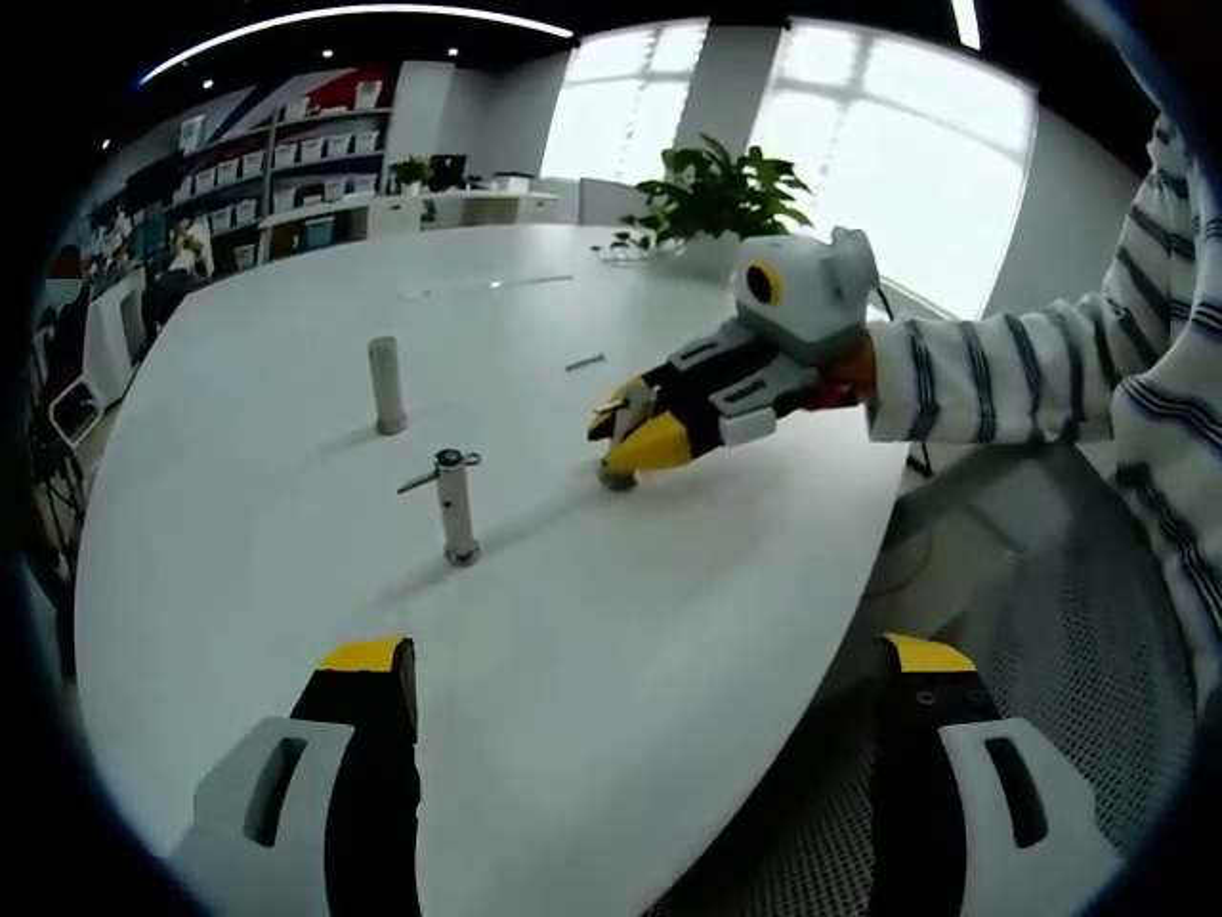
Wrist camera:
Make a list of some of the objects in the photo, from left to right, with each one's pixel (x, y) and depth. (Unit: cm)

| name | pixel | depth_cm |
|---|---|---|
| white storage bin | [365, 184] | 291.0 |
| white cylinder | [382, 350] | 20.7 |
| green potted plant | [409, 174] | 208.1 |
| green potted plant | [709, 199] | 76.0 |

